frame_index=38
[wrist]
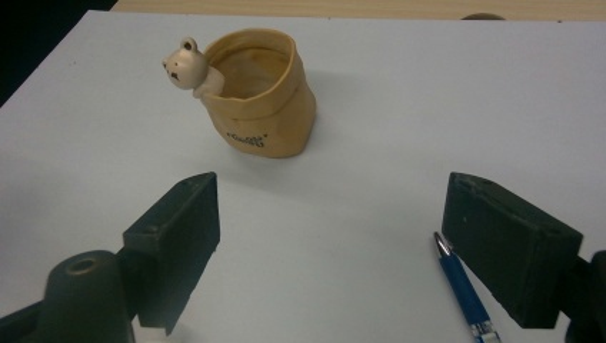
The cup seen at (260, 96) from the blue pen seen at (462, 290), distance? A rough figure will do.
6 inches.
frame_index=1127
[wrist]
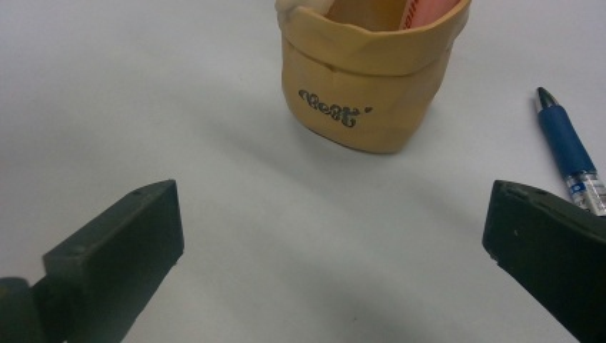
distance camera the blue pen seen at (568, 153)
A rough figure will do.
6 inches.
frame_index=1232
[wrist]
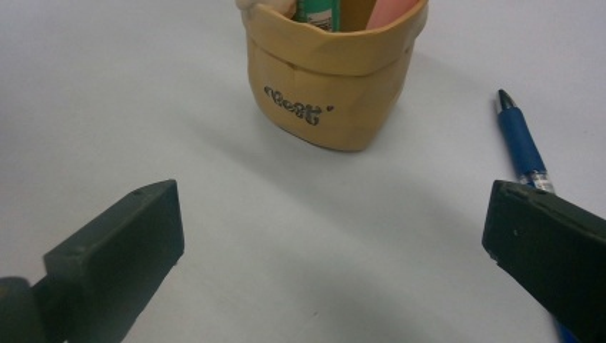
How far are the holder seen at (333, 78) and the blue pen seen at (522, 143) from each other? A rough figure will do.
4 inches.
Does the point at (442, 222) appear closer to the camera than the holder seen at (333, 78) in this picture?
No.
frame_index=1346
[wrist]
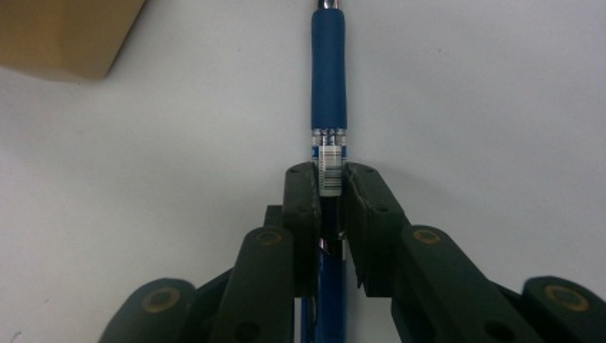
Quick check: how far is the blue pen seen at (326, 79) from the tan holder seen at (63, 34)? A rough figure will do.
3 inches.
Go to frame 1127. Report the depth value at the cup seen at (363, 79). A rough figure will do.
5 inches.
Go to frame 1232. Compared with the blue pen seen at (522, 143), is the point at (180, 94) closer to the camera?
No.
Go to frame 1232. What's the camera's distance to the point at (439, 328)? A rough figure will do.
5 inches.
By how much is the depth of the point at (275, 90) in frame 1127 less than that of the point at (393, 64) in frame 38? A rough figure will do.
3 inches.
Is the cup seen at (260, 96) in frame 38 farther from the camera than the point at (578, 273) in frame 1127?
Yes.
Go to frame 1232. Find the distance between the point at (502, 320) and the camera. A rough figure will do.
5 inches.
